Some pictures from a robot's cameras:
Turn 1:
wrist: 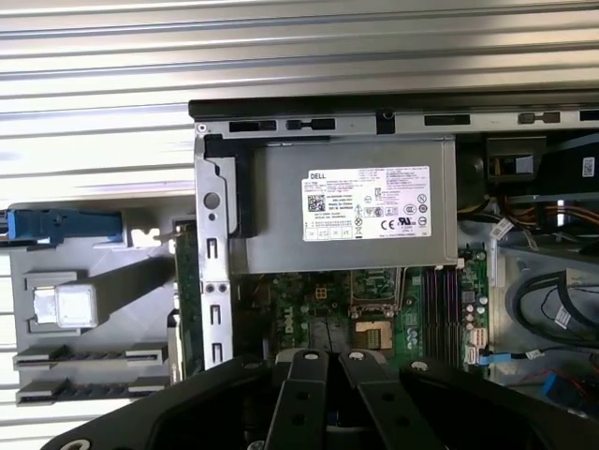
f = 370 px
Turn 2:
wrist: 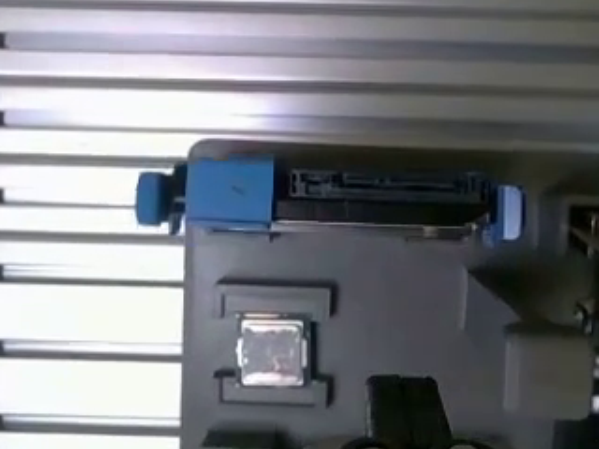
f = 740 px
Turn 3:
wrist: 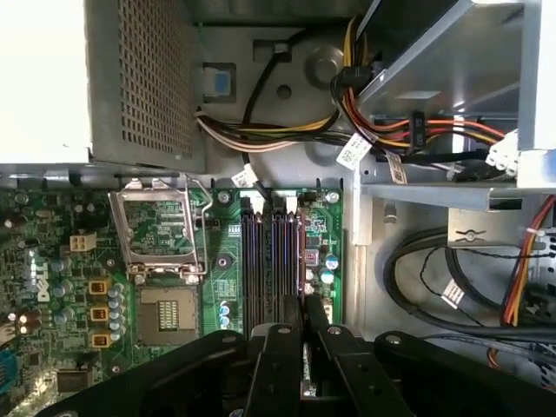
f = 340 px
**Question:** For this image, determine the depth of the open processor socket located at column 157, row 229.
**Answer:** It's about 22.8 centimetres away.

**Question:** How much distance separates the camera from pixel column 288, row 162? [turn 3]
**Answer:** 23.6 centimetres, roughly.

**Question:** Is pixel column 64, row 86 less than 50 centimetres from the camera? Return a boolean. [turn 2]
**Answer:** true

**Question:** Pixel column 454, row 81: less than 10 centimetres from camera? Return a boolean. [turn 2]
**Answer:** false

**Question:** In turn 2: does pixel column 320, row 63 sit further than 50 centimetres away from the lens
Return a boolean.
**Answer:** false

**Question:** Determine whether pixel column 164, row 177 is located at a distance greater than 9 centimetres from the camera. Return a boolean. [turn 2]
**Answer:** true

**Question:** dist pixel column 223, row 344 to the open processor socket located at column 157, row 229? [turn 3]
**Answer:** Somewhere around 13.9 centimetres.

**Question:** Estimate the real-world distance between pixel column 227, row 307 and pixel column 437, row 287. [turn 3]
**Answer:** Estimated: 15.3 centimetres.

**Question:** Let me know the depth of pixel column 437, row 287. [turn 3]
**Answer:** The depth is 25.1 centimetres.

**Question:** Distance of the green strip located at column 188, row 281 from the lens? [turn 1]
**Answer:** It's 31.7 centimetres away.

